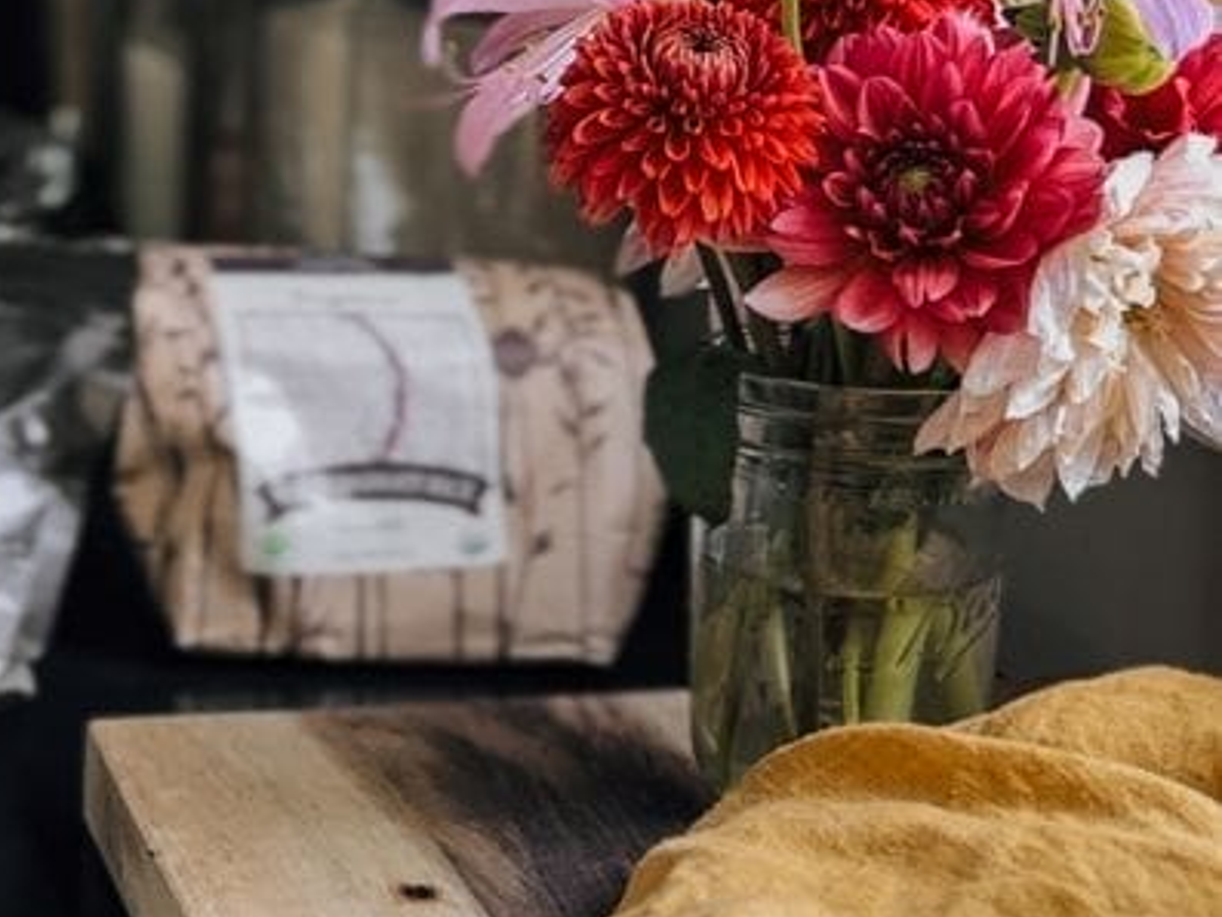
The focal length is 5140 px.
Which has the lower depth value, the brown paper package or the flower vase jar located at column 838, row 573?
the flower vase jar
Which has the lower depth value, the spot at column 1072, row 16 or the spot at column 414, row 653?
the spot at column 1072, row 16
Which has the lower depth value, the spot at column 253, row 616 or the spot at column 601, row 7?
the spot at column 601, row 7
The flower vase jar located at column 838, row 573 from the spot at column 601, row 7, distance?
0.16 m
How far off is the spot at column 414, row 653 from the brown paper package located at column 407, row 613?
0.01 m
